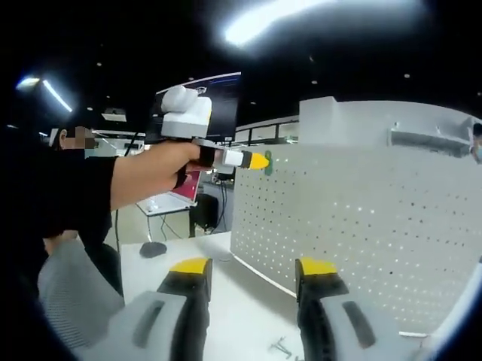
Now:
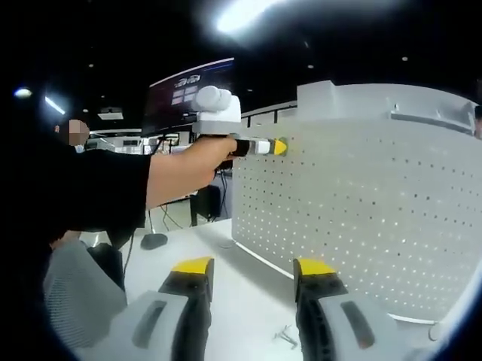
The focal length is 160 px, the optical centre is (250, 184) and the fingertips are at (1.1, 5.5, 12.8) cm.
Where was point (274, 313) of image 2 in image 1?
[270, 326]
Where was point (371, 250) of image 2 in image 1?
[365, 269]
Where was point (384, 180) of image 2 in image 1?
[379, 203]
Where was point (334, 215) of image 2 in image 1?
[330, 235]
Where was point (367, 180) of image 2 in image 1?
[363, 203]
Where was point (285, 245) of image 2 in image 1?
[283, 261]
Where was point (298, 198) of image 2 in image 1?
[298, 217]
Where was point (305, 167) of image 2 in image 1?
[302, 185]
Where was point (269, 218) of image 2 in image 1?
[268, 235]
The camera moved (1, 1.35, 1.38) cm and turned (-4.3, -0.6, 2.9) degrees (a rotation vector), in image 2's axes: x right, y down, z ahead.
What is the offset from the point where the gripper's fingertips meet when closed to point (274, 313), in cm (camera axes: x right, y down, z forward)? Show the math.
In image 1: (270, 326)
Lens distortion: too large to triangulate
Estimated depth ≈ 23.4 cm
Right of the camera ≈ 4.8 cm
Down from the camera ≈ 25.4 cm
From the fingertips = (right, down, depth) − fingertips = (4.8, 25.4, 23.4) − (1.1, 5.5, 12.8) = (3.7, 19.9, 10.6) cm
Would closing now pinch that exact spot? no
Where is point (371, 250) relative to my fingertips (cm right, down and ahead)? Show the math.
In image 1: (365, 269)
Lens distortion: too large to triangulate
Estimated depth ≈ 20.4 cm
Right of the camera ≈ 21.7 cm
Down from the camera ≈ 11.9 cm
From the fingertips = (right, down, depth) − fingertips = (21.7, 11.9, 20.4) − (1.1, 5.5, 12.8) = (20.6, 6.4, 7.6) cm
Would closing now pinch that exact spot? no
